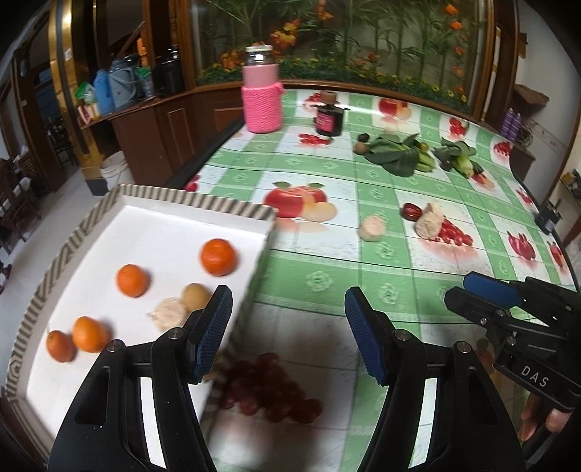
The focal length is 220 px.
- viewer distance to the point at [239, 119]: 0.476 metres.
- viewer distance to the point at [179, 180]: 0.301 metres.
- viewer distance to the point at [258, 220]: 0.217 metres.
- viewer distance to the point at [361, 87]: 0.940 metres.
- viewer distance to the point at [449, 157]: 0.344 metres.
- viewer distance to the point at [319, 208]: 0.267 metres.
